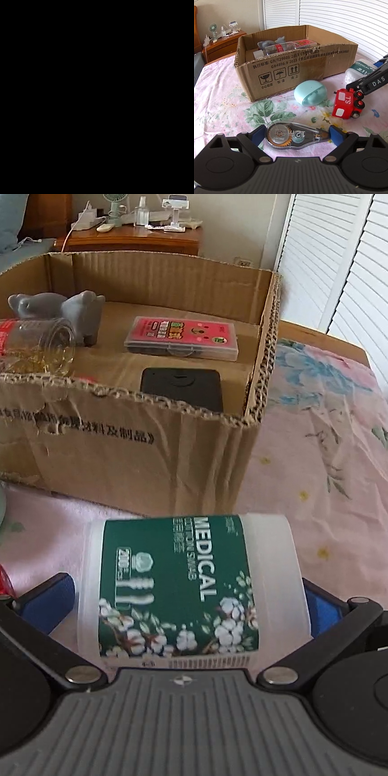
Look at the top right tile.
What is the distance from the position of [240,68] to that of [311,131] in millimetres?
129

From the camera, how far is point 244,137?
8.6 cm

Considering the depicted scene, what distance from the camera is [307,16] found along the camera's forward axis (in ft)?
1.973

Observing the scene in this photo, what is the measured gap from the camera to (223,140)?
7.6cm

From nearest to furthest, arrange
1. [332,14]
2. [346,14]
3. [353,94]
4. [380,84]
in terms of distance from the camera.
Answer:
[380,84]
[353,94]
[346,14]
[332,14]

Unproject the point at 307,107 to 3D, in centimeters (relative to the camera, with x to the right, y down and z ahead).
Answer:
(2.7, 1.7, 18.4)

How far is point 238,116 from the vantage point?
176 mm

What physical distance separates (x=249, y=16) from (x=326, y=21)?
3.664 feet

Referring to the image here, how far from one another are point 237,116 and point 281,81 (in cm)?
9.8

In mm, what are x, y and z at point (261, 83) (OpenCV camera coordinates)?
(-47, -21, 174)

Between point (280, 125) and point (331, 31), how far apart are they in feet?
1.985

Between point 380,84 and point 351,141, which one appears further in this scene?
point 380,84

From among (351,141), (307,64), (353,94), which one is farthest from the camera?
(307,64)

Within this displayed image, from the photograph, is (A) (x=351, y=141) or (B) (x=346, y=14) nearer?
(A) (x=351, y=141)

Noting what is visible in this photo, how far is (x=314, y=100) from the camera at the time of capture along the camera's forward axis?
0.177 meters

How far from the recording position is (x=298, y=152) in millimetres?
131

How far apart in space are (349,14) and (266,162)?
616 mm

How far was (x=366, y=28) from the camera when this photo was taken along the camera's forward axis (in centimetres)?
34.3

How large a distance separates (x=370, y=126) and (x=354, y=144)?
0.111 m

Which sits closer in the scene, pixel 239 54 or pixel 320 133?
pixel 320 133

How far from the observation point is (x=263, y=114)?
7.02 inches

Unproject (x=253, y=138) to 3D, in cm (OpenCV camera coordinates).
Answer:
(-4.0, 4.3, 10.7)

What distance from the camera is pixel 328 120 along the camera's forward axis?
0.165 m
